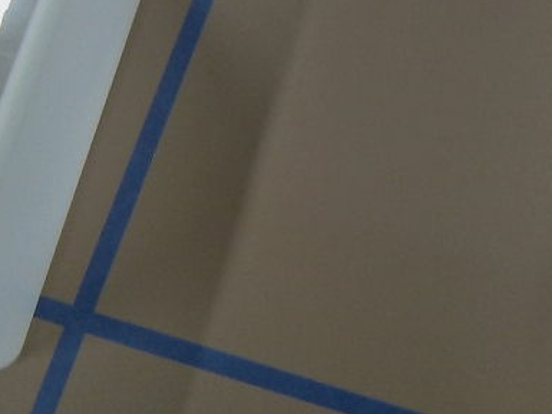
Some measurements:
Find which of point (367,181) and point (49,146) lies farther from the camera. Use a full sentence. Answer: Between point (367,181) and point (49,146), the more distant from the lens is point (367,181).
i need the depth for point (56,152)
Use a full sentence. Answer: Relative to the camera, point (56,152) sits at a depth of 276 mm.
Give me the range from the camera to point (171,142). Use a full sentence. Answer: In camera coordinates, point (171,142) has a depth of 321 mm.
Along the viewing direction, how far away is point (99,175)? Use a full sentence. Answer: The range from the camera to point (99,175) is 319 mm.
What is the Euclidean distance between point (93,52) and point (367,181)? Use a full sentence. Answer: The vector from point (93,52) to point (367,181) has a length of 135 mm.
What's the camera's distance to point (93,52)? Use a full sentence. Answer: The estimated depth of point (93,52) from the camera is 286 mm.
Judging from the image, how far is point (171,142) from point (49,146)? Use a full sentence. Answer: The distance from point (171,142) to point (49,146) is 68 mm.
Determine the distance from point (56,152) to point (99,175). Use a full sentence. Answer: Point (56,152) and point (99,175) are 45 mm apart.
